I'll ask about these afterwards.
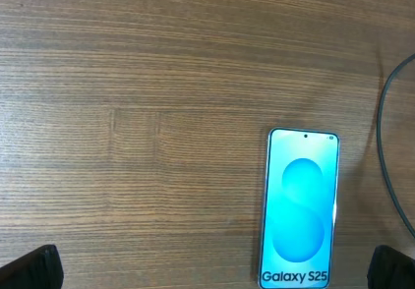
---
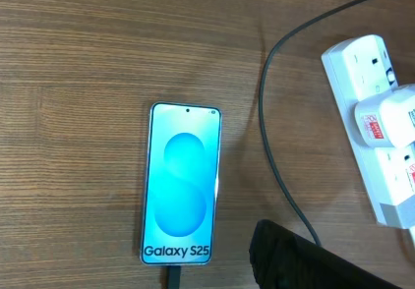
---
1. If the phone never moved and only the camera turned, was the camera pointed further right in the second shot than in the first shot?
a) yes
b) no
a
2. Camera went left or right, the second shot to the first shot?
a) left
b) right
a
